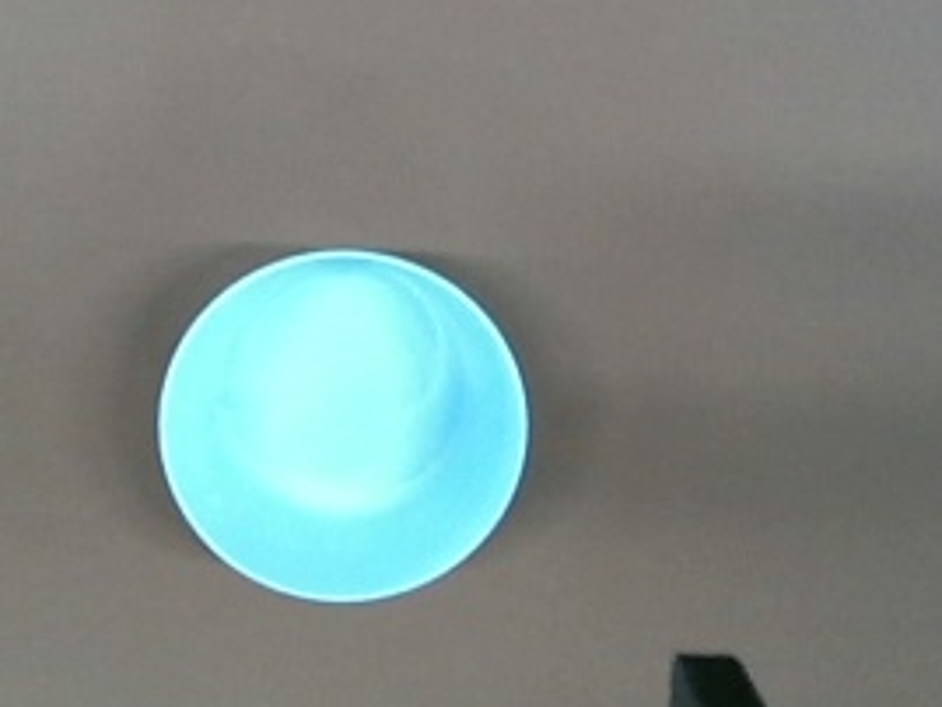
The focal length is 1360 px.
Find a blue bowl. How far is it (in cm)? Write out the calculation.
Location: (348, 421)
Endpoints: (159, 427), (530, 427)
Apparent size = 530 - 159 = 371 px
Physical size ≈ 12.3 cm
Depth = focal length × physical size / apparent size = 1360 × 12.3 / 371 = 45.1 cm
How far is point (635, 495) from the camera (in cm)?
49.5
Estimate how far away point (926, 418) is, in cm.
49.2
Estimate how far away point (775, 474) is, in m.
0.494
